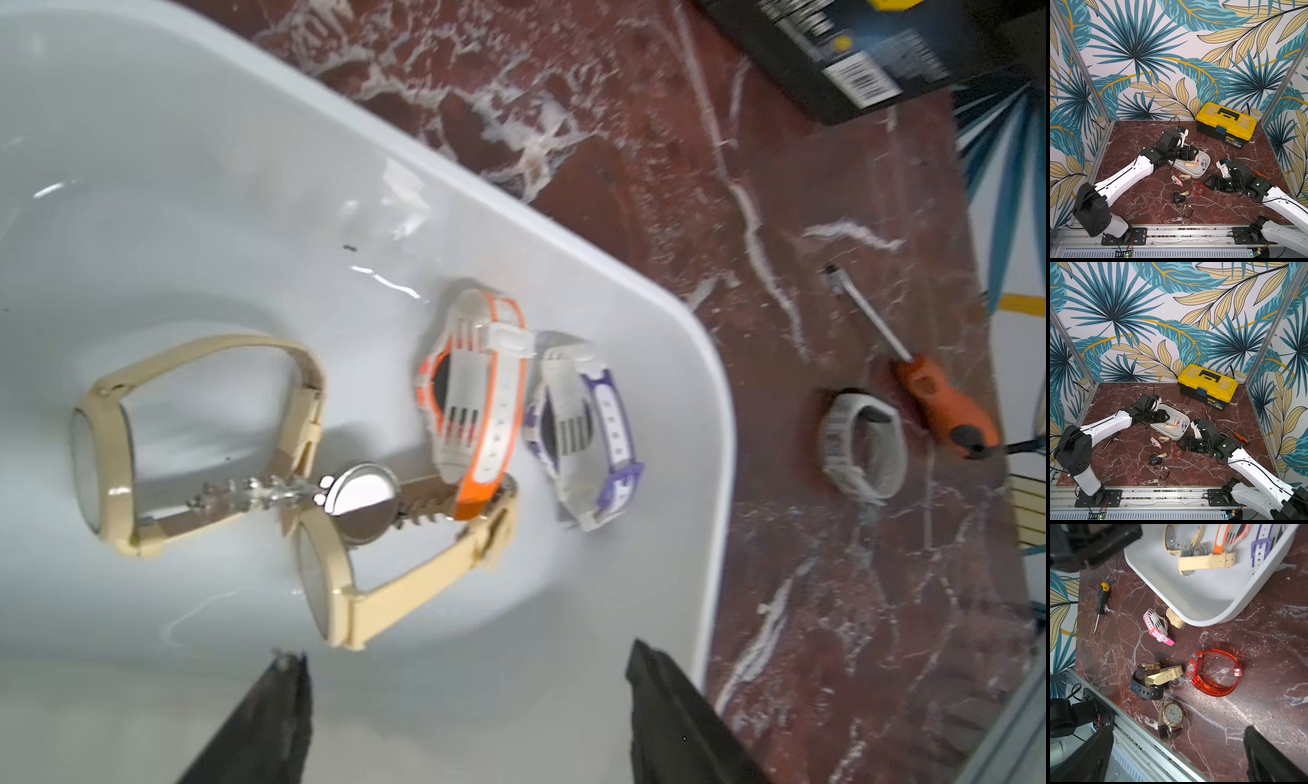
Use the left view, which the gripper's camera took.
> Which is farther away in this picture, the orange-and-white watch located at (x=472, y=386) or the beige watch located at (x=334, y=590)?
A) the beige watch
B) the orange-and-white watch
B
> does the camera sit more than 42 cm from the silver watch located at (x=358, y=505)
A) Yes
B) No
B
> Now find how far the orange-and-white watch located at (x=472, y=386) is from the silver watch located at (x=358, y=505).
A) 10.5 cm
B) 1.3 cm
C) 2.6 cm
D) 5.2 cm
D
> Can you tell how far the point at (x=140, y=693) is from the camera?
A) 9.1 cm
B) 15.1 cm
B
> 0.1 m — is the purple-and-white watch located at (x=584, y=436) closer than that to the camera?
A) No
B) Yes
A
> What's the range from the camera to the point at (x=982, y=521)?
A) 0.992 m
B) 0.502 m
B
